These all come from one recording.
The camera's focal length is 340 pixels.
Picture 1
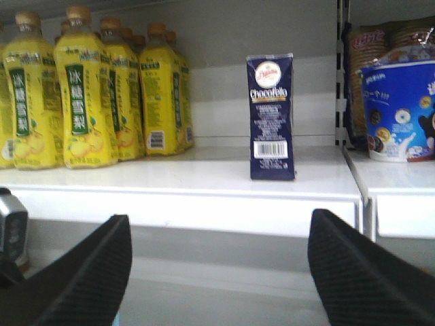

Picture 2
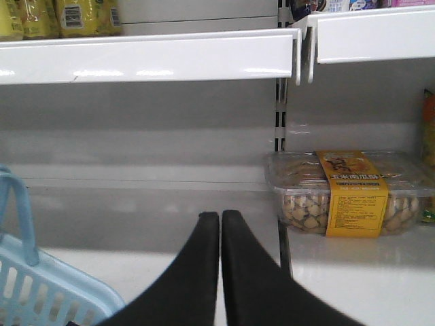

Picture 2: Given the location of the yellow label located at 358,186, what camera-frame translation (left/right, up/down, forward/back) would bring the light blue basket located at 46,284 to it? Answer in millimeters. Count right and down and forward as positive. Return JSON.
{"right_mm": 339, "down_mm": -68, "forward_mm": 165}

